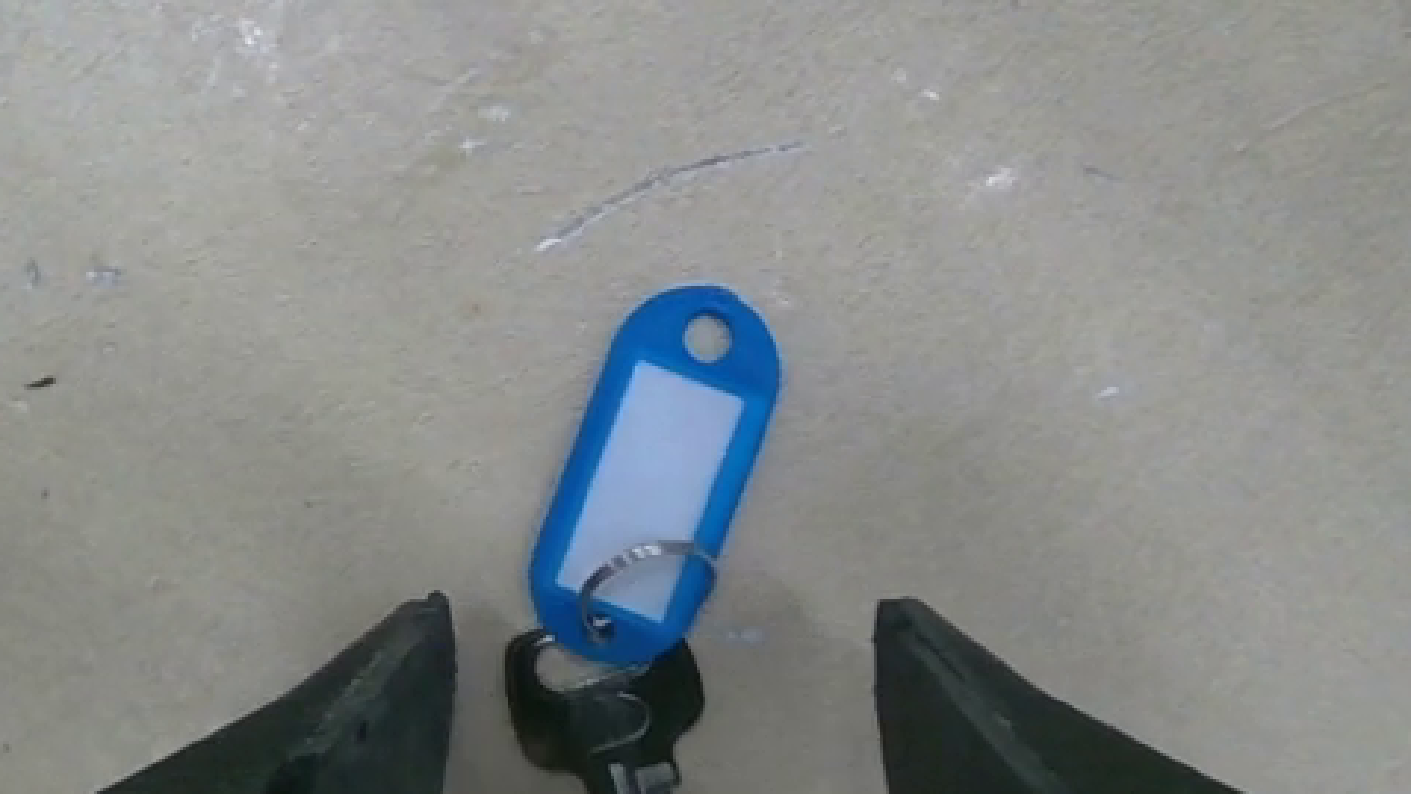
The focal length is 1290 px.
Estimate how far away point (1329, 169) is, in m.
0.174
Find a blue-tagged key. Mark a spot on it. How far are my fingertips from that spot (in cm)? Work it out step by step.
Where the fingertips would meet: pixel (665, 611), depth ≈ 14.8 cm
Blue-tagged key: pixel (689, 382), depth ≈ 16.1 cm
Ahead = object depth - fingertip depth = 16.1 - 14.8 = 1.3 cm
Right of the fingertips ≈ 0.3 cm
Down from the fingertips ≈ -2.6 cm
Total distance = √(ahead² + right² + down²) = √(1.3² + 0.3² + (-2.6)²) = 2.9 cm
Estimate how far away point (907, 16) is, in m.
0.165
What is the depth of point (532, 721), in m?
0.163
